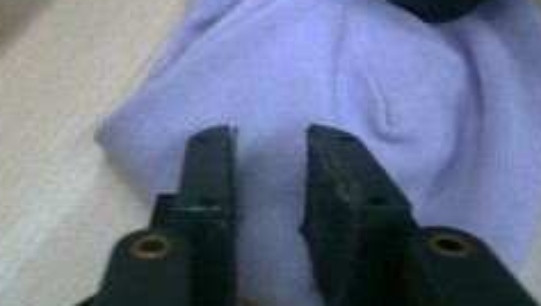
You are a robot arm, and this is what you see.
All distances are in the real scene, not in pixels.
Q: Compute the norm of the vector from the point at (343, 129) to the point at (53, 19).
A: 3.3 inches.
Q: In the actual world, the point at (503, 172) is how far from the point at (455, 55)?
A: 1.5 inches.
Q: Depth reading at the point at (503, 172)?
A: 3.9 inches.
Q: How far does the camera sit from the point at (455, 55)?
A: 4.9 inches.
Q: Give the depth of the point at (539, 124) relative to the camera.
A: 4.6 inches.
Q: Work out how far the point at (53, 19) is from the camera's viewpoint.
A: 5.0 inches.
